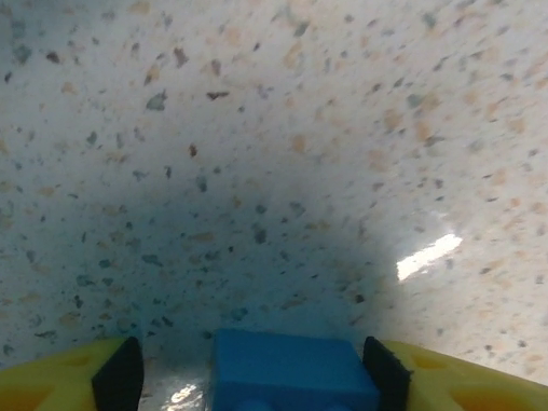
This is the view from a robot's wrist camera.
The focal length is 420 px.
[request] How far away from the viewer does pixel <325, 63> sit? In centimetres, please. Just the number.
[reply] 8.5
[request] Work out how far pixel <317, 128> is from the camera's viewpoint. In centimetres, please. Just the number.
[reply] 8.7
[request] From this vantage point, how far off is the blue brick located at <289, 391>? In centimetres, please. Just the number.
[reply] 7.9
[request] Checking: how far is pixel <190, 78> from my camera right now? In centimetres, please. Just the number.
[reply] 8.2
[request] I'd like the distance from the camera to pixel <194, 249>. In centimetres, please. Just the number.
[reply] 8.9
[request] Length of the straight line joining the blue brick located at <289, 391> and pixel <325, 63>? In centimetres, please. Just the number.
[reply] 6.4
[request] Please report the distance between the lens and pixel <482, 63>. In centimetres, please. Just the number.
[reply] 9.0
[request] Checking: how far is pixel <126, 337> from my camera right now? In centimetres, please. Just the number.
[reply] 8.7
